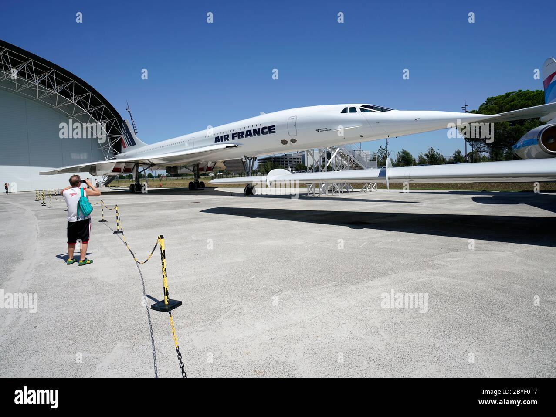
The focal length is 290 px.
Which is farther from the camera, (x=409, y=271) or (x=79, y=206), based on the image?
(x=79, y=206)

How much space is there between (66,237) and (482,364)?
9.39 meters

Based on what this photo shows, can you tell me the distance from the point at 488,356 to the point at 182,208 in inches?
529

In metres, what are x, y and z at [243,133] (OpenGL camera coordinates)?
(-2.06, 4.41, -17.36)

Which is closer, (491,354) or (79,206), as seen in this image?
(491,354)

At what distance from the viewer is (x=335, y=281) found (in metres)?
4.21

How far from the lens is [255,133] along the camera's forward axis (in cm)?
1632

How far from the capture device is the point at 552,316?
3.07m

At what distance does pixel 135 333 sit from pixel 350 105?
11.5 metres

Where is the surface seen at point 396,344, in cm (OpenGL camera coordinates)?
(106, -122, -263)

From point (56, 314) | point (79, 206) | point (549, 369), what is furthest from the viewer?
point (79, 206)

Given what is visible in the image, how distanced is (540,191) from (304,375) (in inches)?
1013

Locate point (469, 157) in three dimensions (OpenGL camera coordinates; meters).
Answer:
(30.27, 8.07, -46.64)

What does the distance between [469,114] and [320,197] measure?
10.6 m

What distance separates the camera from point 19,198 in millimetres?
27436

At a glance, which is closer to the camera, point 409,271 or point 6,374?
point 6,374

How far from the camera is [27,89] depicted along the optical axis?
3986cm

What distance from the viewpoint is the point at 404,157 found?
50952 millimetres

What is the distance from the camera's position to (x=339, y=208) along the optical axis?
41.4 feet

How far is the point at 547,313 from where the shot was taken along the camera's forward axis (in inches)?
124

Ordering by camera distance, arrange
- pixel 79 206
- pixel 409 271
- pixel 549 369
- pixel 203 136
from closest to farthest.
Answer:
1. pixel 549 369
2. pixel 409 271
3. pixel 79 206
4. pixel 203 136

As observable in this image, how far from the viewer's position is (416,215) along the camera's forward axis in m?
10.2
